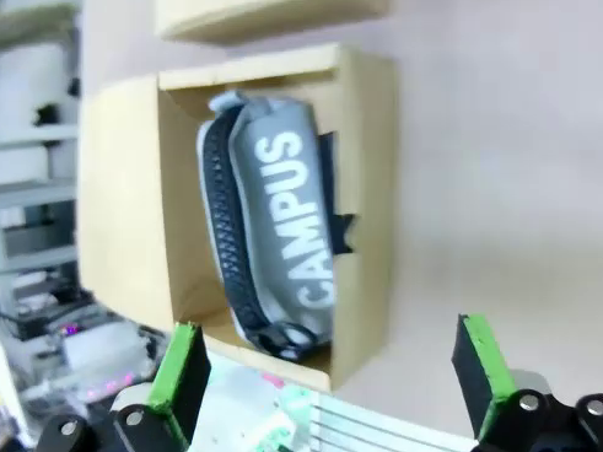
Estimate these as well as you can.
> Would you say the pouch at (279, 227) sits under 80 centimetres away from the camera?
yes
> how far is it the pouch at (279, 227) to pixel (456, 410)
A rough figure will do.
about 22 centimetres
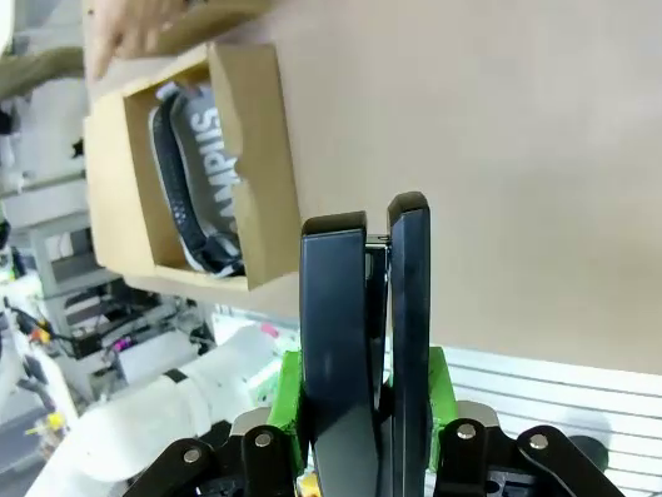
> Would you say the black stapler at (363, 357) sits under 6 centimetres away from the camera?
no
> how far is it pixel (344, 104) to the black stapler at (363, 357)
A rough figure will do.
about 34 centimetres
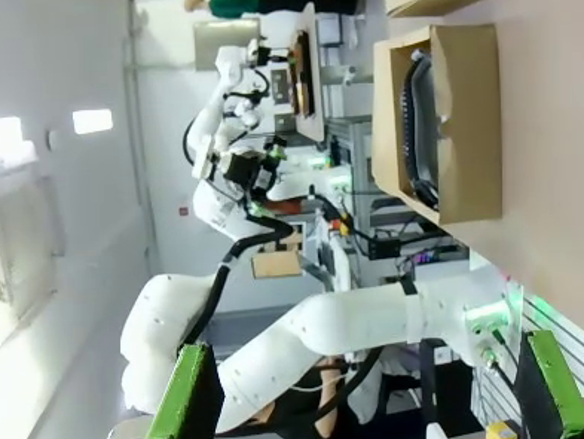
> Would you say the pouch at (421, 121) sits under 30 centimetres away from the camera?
no
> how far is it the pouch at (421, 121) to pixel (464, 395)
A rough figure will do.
about 196 centimetres
